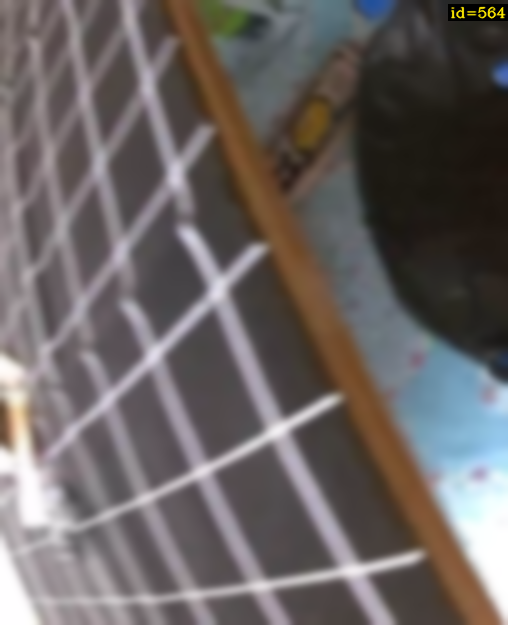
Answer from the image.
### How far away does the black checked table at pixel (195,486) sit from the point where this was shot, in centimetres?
Roughly 19.5 cm

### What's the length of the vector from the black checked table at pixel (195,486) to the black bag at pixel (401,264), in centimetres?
Roughly 13.2 cm

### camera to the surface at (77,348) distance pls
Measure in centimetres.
Roughly 26.0 cm

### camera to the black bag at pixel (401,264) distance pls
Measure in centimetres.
Roughly 23.1 cm

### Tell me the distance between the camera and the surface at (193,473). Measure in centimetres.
Roughly 19.5 cm

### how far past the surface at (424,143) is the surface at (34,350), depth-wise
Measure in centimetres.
Roughly 5.0 cm

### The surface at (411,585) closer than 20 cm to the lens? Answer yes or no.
Yes

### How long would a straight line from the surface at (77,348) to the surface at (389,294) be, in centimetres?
Roughly 25.8 cm

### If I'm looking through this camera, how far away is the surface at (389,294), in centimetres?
Roughly 41.7 cm

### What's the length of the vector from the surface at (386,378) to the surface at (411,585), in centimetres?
Roughly 30.7 cm

